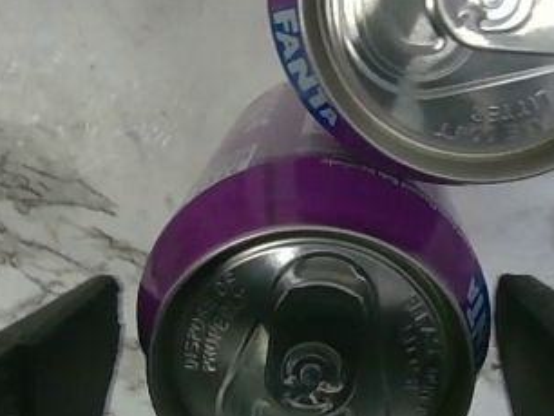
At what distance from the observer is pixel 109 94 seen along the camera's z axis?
22.2 centimetres

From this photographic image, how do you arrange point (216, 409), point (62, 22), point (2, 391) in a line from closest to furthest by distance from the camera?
point (2, 391) < point (216, 409) < point (62, 22)

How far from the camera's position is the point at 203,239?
11.4 centimetres

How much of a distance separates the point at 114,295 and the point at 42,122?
9.7cm

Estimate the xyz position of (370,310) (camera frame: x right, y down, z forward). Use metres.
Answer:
(0.015, 0.016, 0.112)

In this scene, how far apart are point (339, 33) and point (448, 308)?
0.150ft

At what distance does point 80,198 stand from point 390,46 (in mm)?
157

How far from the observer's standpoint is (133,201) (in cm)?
23.3

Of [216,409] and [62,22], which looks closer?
[216,409]

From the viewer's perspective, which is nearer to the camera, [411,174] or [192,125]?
[411,174]

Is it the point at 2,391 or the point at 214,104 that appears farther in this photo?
the point at 214,104

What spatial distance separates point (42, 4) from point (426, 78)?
151mm

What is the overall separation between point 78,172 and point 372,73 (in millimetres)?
150

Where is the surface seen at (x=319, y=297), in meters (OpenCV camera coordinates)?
(0.007, 0.014, 0.111)

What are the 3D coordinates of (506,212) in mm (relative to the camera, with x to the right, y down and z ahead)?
(73, 1, 223)

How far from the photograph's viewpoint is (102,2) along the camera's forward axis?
21.3cm

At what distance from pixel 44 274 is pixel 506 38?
0.188m

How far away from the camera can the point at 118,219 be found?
0.774 ft

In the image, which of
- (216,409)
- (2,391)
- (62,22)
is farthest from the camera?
(62,22)

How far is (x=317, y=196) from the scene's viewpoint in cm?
11.3

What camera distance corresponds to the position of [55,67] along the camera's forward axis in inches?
8.69

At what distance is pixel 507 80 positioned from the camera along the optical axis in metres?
0.100

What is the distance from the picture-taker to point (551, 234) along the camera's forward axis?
0.224m
